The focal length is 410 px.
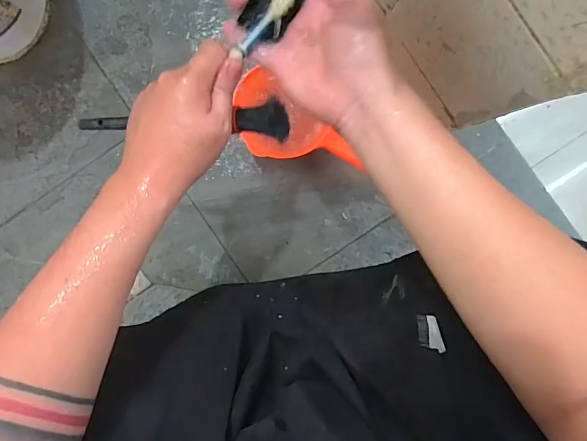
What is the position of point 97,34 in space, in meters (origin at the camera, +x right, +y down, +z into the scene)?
(-0.365, -0.345, 0.717)

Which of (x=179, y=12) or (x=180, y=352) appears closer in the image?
(x=180, y=352)

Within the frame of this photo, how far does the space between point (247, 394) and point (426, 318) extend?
8.79 inches

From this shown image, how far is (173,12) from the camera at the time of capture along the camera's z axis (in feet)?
2.374

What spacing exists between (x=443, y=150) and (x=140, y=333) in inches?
15.15

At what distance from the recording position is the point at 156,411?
41.4cm

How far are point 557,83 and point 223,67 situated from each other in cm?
27.3

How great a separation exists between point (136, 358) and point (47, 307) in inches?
6.53

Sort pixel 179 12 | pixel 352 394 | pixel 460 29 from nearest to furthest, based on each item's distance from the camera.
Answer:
pixel 460 29, pixel 352 394, pixel 179 12

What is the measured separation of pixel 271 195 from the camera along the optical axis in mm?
755

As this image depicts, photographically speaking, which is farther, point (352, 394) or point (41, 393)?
point (352, 394)

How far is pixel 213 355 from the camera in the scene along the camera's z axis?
0.494m

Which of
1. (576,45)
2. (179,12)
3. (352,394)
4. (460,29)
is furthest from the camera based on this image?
(179,12)

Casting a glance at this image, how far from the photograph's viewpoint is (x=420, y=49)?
0.482 meters

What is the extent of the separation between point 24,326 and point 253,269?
489mm

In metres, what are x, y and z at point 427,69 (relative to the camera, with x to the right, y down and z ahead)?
(0.164, -0.186, 0.498)

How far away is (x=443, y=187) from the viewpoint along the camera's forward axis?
11.53 inches

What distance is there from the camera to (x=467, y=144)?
2.446 ft

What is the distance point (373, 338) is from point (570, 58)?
1.065 feet

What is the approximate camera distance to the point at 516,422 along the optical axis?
0.334m

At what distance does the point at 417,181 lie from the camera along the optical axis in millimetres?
303

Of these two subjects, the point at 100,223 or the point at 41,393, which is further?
the point at 100,223

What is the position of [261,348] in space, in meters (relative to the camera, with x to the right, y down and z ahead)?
(-0.040, 0.155, 0.519)
